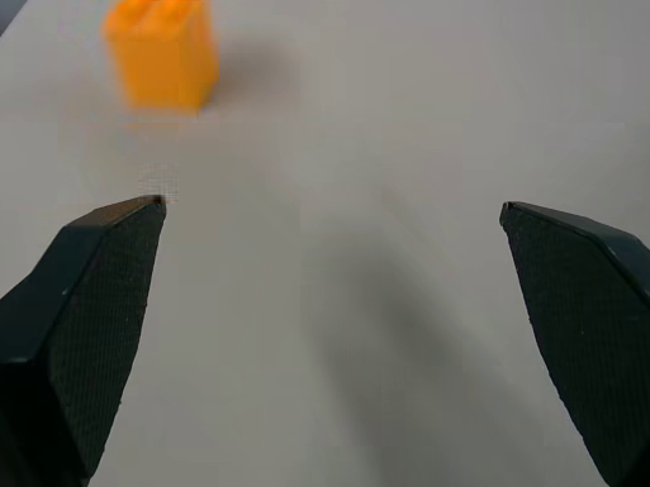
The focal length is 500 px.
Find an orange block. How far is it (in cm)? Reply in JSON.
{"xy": [157, 32], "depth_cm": 18.6}
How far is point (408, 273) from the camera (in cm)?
14.1
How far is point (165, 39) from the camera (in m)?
0.187
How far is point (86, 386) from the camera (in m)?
0.066
